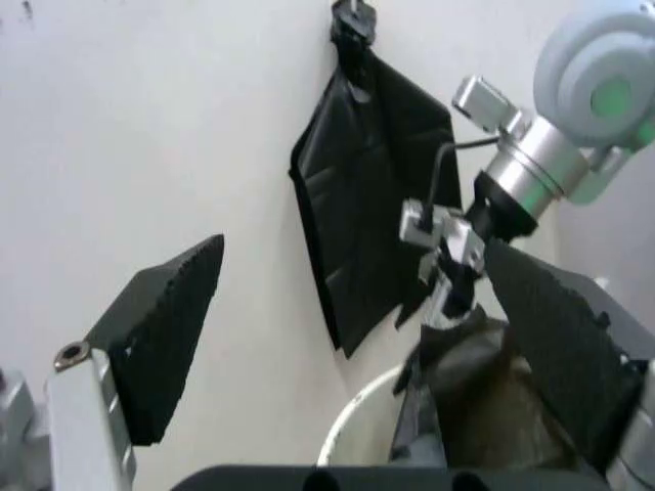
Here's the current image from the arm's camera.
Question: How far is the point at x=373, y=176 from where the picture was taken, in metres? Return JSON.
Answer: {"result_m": 0.580}

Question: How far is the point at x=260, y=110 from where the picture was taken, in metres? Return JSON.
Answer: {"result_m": 0.525}

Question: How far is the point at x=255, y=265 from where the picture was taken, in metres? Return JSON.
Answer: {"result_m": 0.543}

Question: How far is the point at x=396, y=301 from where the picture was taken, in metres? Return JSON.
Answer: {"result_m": 0.645}

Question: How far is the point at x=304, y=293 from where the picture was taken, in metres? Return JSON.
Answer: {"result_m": 0.582}

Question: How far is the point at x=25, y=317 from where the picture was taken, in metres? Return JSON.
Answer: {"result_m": 0.427}

